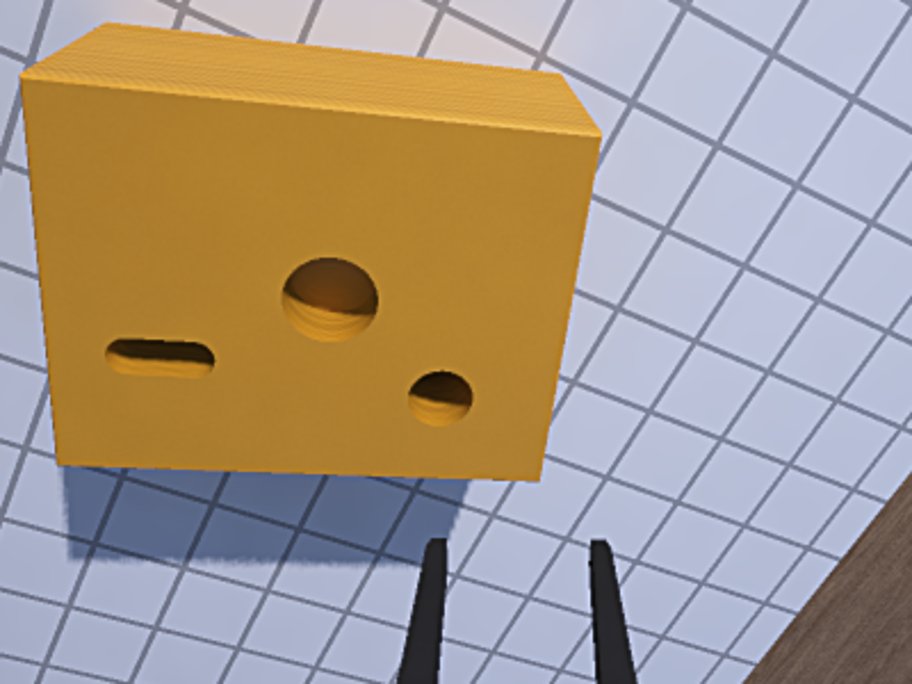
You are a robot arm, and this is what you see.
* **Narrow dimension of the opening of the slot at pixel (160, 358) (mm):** 7 mm
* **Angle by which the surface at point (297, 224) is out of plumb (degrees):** 90°
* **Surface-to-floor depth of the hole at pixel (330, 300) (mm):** 11 mm
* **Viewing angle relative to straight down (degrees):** 30°
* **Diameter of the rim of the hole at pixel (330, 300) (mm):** 16 mm
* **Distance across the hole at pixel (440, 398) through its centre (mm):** 12 mm
